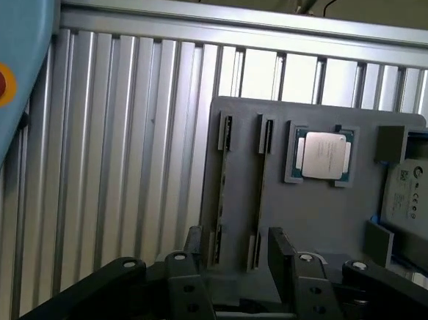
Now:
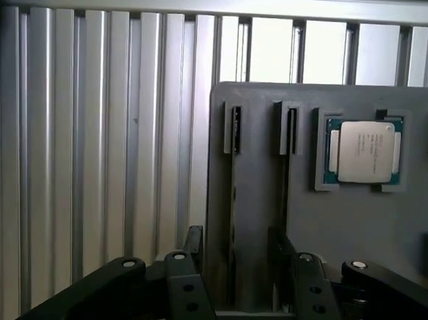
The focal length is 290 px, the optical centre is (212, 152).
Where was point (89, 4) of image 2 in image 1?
[123, 31]
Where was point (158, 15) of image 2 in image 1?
[175, 42]
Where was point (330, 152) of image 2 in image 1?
[297, 154]
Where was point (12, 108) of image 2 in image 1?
[59, 106]
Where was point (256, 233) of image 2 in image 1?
[239, 212]
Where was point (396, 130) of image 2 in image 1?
[347, 141]
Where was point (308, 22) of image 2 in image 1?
[288, 55]
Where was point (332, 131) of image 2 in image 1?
[300, 138]
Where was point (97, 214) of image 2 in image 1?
[118, 190]
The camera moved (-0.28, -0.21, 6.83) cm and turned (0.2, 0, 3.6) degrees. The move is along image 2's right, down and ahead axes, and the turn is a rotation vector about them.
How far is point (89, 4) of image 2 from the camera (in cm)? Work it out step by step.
In image 1: (123, 31)
Lens distortion: small
Corrected for the turn = (123, 31) rotated by (-0.2, 0, -3.6) degrees = (116, 38)
Parallax in y = 38 - 4 = 34 px
Pixels from centre = 38 - 152 = -114 px
Depth = (focal length · move down - pixels from centre · move ahead) / parallax = (290 · (-0.21) - (-114) · 6.83) / 34 = (-60.9 - (-778.62)) / 34 = 717.72 / 34 = 21.1 cm
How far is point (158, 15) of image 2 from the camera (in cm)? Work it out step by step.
In image 1: (175, 42)
Lens distortion: small
Corrected for the turn = (175, 42) rotated by (-0.2, 0, -3.6) degrees = (168, 46)
Parallax in y = 46 - 15 = 31 px
Pixels from centre = 46 - 152 = -106 px
Depth = (focal length · move down - pixels from centre · move ahead) / parallax = (290 · (-0.21) - (-106) · 6.83) / 31 = (-60.9 - (-723.98)) / 31 = 663.08 / 31 = 21.4 cm
